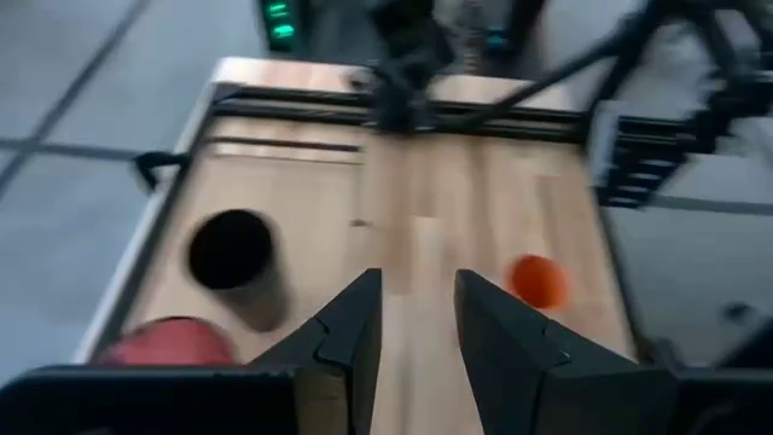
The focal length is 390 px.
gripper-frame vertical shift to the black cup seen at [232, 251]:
Down: 9 cm
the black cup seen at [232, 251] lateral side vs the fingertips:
Left
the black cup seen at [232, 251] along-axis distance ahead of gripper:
22 cm
